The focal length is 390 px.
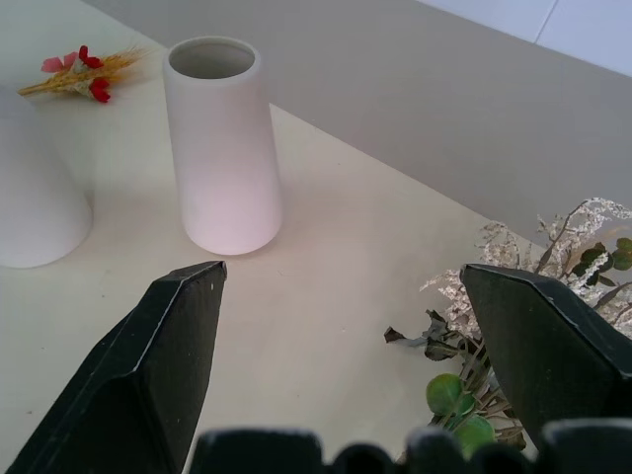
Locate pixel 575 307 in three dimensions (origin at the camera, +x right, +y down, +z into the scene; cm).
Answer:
(4.7, 1.3, 6.9)

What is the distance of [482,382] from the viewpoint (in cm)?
21.8

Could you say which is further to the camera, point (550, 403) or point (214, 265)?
point (214, 265)

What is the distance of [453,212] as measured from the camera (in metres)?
0.364

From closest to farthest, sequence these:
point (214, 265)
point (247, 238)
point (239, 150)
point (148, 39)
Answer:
point (214, 265)
point (239, 150)
point (247, 238)
point (148, 39)

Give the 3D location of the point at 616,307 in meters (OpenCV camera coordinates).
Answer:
(0.176, 0.041, 0.223)

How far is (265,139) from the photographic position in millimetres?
249

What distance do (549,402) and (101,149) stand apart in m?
0.401

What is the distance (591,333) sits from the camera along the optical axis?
63 mm

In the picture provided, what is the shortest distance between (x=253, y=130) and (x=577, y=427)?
0.215 m

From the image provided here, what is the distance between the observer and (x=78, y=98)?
1.371ft

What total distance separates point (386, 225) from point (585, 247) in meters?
0.149

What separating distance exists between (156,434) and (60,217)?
10.40 inches

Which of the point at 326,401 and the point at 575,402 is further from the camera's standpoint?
the point at 326,401

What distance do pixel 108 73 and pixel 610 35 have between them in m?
0.656

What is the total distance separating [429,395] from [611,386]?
0.596ft

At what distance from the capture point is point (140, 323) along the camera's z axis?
66 millimetres

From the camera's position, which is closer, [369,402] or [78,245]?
[369,402]

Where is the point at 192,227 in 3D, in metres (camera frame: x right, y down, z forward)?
(-0.089, -0.006, 0.289)

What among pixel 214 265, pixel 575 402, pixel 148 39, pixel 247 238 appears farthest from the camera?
pixel 148 39

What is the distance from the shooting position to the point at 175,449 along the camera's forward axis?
6.7cm

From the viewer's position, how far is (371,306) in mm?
291

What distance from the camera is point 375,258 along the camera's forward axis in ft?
1.051
